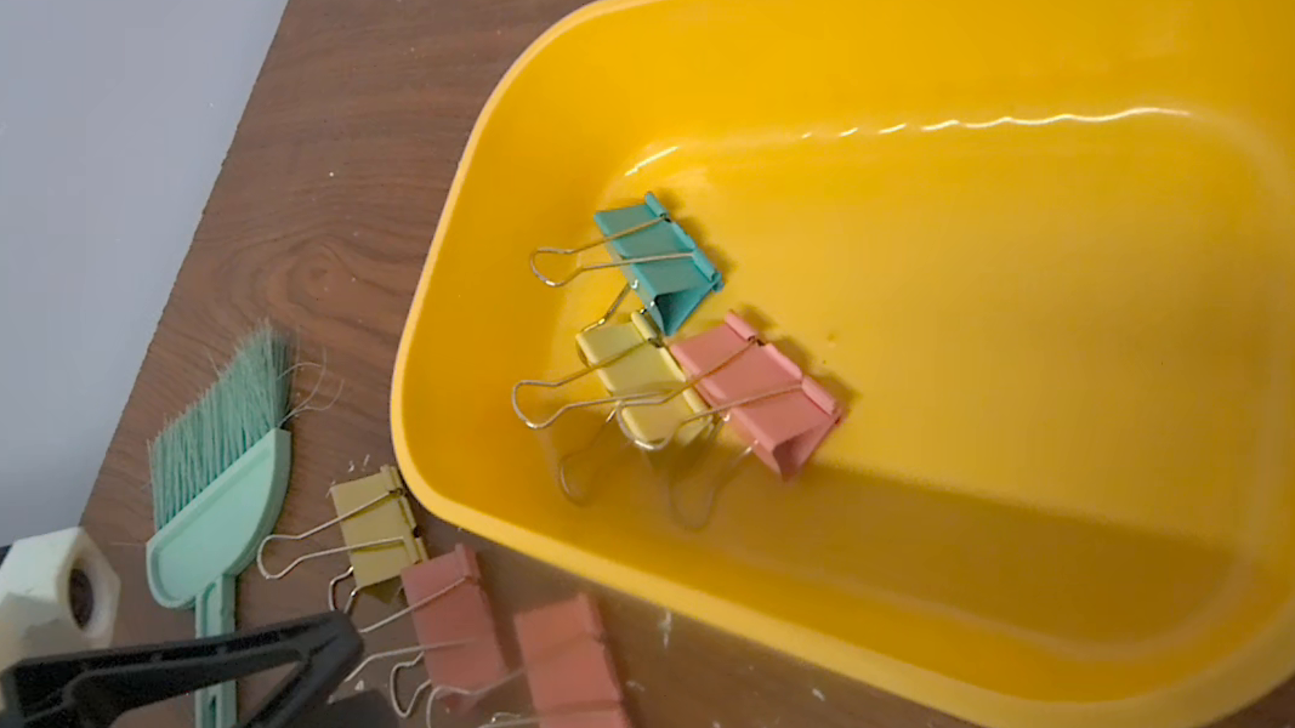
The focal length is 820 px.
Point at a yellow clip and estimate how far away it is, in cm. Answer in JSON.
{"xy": [378, 529], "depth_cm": 34.4}
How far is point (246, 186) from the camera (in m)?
0.578
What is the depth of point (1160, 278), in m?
0.207
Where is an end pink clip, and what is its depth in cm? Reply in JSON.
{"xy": [574, 689], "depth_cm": 26.3}
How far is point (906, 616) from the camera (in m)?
0.213
